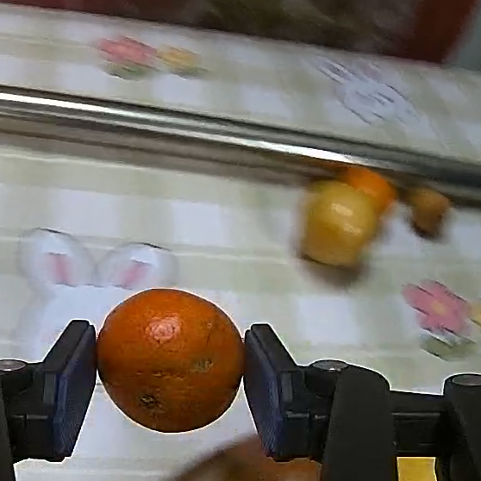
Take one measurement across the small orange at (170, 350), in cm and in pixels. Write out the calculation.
Physical size ~ 3.3 cm
Edges: (170, 289), (170, 431)
Size in the image = 431 - 289 = 142 px
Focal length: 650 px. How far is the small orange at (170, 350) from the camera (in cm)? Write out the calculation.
Depth = focal length * physical size / size in the image = 650 * 3.3 / 142 = 15.1 cm
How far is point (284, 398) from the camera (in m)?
0.108
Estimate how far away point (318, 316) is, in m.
0.328
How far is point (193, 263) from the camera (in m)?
0.335
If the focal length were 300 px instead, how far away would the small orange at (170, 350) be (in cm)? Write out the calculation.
Depth = focal length * physical size / size in the image = 300 * 3.3 / 142 = 7.0 cm
